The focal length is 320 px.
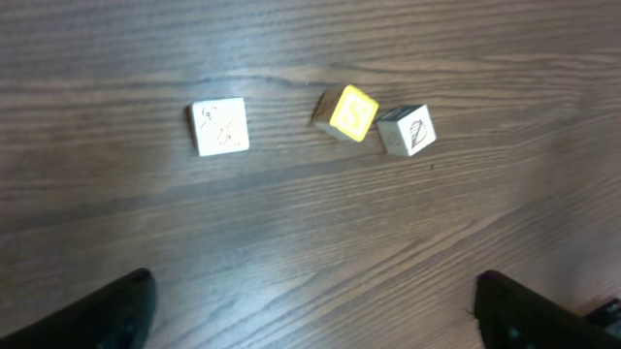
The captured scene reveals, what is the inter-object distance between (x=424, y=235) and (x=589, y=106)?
27.6 centimetres

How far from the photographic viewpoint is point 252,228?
0.23 metres

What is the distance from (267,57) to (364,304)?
8.90 inches

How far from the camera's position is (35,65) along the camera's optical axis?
0.551ft

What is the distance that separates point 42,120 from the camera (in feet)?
0.57

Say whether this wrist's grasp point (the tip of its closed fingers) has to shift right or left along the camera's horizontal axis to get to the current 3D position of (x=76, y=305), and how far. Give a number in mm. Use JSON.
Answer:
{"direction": "left", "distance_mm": 52}

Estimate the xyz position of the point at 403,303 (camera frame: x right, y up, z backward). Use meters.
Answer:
(0.089, -0.126, -0.307)

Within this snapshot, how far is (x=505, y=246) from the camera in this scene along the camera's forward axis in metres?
0.36

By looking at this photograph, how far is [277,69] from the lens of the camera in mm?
221

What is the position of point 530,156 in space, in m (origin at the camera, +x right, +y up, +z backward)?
(0.243, 0.021, -0.347)

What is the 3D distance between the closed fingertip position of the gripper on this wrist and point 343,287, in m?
0.19

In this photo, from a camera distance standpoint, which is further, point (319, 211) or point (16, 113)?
point (319, 211)

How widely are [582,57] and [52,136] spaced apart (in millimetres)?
502

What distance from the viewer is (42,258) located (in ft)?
0.60

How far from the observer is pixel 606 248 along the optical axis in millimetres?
448

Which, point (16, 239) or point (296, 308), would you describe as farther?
point (296, 308)

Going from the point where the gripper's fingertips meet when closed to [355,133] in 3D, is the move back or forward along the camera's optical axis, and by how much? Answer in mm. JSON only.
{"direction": "forward", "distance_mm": 124}

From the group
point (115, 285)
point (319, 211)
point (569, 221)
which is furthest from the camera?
point (569, 221)

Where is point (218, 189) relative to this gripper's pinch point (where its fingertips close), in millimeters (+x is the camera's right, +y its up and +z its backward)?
(-63, 24, -123)

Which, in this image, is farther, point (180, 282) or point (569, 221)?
point (569, 221)

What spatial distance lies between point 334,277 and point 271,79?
0.555ft

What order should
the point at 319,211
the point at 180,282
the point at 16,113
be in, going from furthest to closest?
the point at 319,211 → the point at 180,282 → the point at 16,113

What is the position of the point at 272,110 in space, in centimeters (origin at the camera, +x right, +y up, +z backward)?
(-2.8, 4.6, -22.4)

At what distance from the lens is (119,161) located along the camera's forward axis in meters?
0.19

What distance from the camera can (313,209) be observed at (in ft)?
0.82

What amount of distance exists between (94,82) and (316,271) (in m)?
0.20

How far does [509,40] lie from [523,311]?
0.32 m
